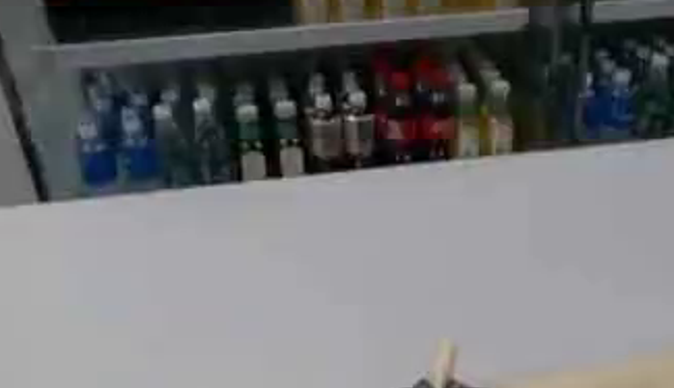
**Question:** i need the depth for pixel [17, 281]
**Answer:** Somewhere near 46.8 cm.

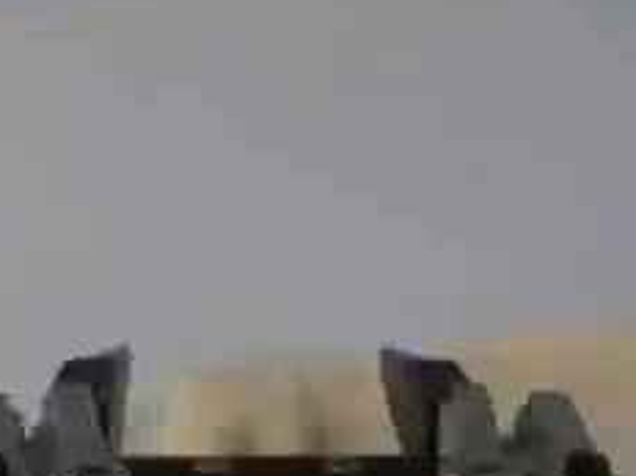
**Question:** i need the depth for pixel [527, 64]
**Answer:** Somewhere near 44.3 cm.

